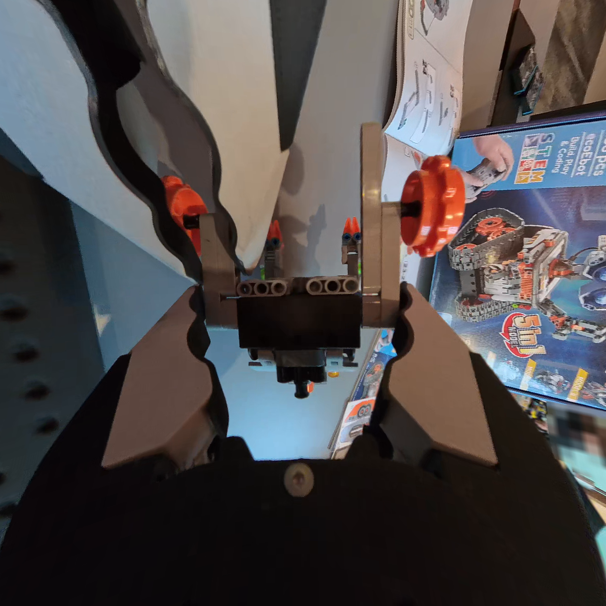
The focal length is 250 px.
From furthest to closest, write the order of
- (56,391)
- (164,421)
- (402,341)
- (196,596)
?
(56,391) > (402,341) > (164,421) > (196,596)

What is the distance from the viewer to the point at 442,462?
5.6 centimetres

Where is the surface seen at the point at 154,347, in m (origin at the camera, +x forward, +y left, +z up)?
(0.088, 0.051, -0.015)

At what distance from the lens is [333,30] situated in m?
0.200

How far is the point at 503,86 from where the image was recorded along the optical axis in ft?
1.259

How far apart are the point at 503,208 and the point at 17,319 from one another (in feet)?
1.403

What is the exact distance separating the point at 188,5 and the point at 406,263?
0.335m

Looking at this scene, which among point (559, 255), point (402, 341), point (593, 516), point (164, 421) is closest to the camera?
point (164, 421)

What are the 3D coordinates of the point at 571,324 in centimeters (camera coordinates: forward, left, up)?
(29.7, -31.4, -2.6)

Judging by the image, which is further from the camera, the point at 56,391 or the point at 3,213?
the point at 56,391

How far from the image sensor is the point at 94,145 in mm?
66

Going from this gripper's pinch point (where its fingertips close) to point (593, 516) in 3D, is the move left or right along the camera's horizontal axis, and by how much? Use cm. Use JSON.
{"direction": "right", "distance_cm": 131.7}

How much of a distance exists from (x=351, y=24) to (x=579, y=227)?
0.302 m

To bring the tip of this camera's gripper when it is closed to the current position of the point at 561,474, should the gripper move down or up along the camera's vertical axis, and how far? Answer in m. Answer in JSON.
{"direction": "down", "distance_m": 0.050}

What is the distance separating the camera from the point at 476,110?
1.154ft

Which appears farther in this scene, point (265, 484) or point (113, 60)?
point (113, 60)

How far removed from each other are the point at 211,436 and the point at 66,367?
0.389ft

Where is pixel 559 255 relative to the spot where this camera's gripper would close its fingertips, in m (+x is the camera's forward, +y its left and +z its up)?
(0.133, -0.290, 0.040)

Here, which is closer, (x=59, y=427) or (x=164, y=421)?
(x=164, y=421)

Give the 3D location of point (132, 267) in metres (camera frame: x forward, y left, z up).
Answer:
(0.160, 0.107, 0.022)

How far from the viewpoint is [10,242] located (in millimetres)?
112

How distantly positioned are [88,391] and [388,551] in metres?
0.172

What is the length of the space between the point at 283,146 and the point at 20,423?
0.600 feet

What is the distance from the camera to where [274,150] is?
0.075 meters

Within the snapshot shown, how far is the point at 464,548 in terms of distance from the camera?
4.2 centimetres

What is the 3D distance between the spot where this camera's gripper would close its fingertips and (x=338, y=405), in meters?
0.238

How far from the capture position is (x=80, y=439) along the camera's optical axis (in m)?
0.061
